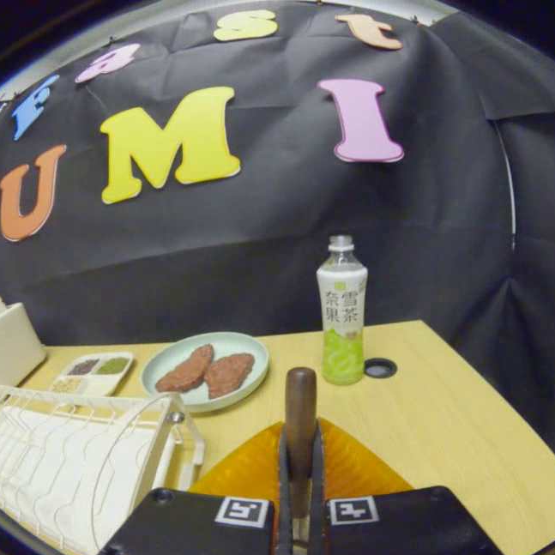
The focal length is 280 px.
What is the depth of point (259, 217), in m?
0.54
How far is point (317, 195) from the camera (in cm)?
52.5
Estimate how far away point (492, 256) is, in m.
0.59
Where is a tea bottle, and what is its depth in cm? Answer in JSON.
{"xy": [342, 313], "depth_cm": 31.0}
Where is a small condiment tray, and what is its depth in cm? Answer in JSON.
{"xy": [92, 374], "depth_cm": 38.6}
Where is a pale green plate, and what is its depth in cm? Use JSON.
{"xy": [173, 358], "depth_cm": 43.6}
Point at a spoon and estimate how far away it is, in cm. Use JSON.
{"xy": [300, 409], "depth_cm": 11.9}
